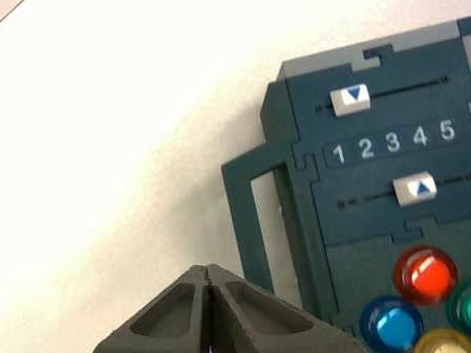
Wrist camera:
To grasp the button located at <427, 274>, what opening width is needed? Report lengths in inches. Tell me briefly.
Probably around 1.3 in.
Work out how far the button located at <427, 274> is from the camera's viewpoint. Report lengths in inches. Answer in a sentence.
The camera is 9.7 in from the button located at <427, 274>.
